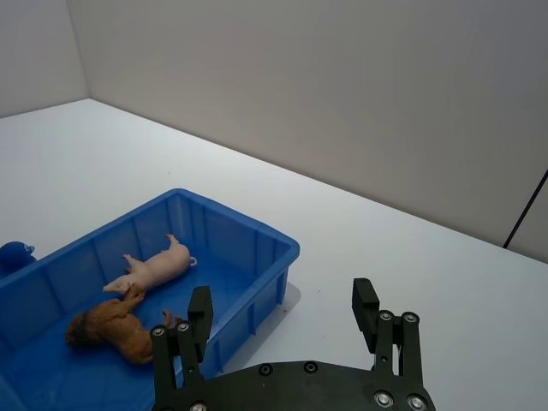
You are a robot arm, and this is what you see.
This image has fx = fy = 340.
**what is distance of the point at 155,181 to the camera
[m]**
Somewhere near 0.553 meters.

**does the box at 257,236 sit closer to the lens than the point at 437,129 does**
yes

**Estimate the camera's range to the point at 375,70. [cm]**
45.0 centimeters.

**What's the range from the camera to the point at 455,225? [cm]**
47.9 centimeters or so.

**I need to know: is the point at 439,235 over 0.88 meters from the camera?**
no

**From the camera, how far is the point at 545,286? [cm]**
39.4 centimeters or so.

